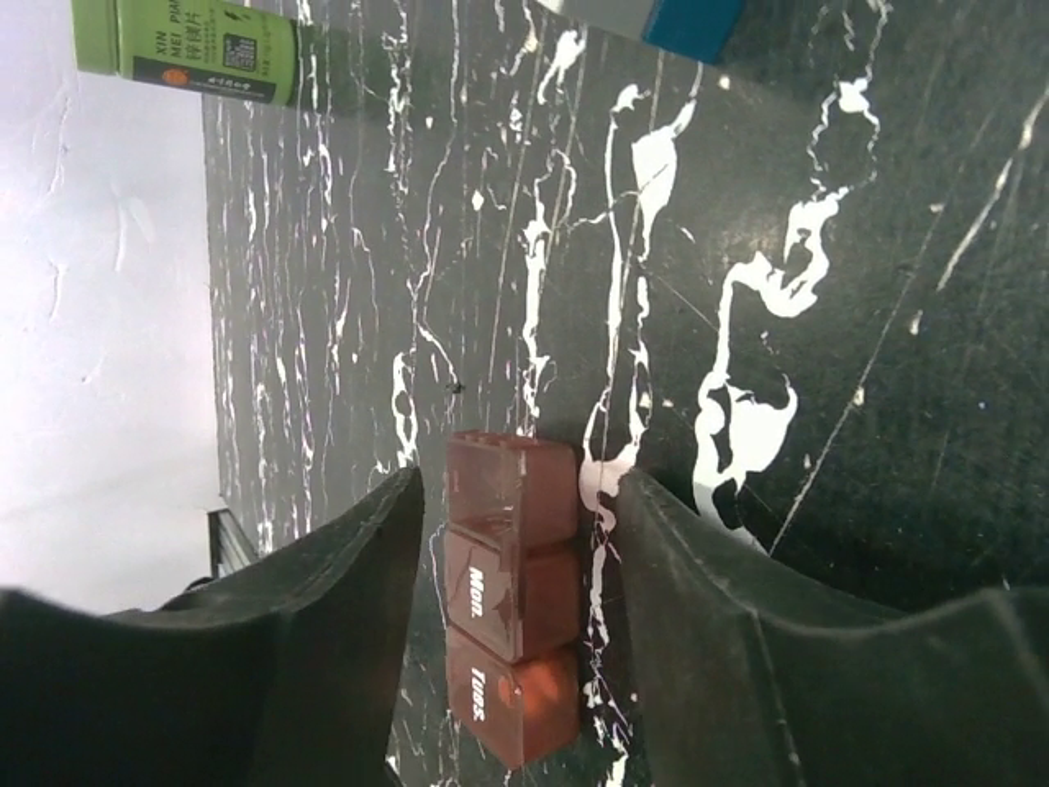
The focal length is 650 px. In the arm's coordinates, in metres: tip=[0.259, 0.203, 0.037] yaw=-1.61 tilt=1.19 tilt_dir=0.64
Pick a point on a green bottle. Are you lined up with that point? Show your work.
Green bottle: pixel (217, 48)
Where the gripper would land if lowered vertically: (603, 475)
Error right in the picture ≈ -0.271 m
Error up in the picture ≈ 0.201 m
Picture right, in the arm's axes = (cos(yaw), sin(yaw)) = (cos(-1.61), sin(-1.61)) = (-0.039, -0.999)
Picture up, in the arm's axes = (-sin(yaw), cos(yaw)) = (0.999, -0.039)
Move = error right * picture right + error up * picture up = -0.271 * (-0.039, -0.999) + 0.201 * (0.999, -0.039) = (0.211, 0.263) m
New position = tip + move = (0.259, 0.203) + (0.211, 0.263) = (0.470, 0.466) m
Distance to move = sqrt(0.211^2 + 0.263^2) = 0.337 m
Lined up (within 0.02 m)? 0.337 >= 0.02, so no
